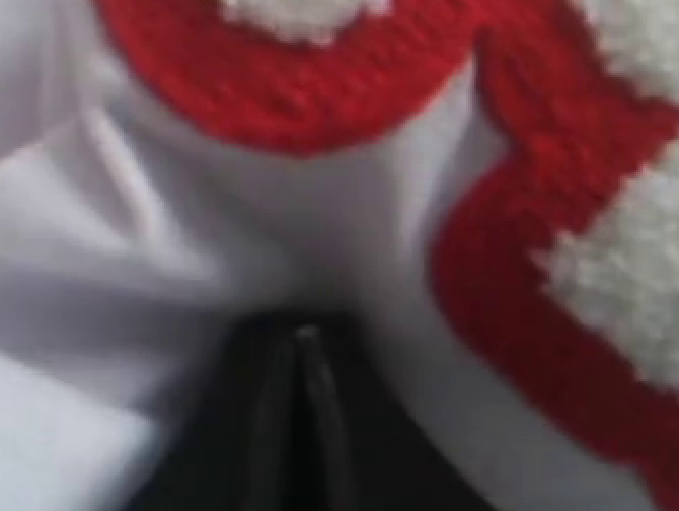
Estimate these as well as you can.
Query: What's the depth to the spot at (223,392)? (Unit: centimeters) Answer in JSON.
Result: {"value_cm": 9.8}
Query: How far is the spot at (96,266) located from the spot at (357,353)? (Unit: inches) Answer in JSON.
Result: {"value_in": 1.2}
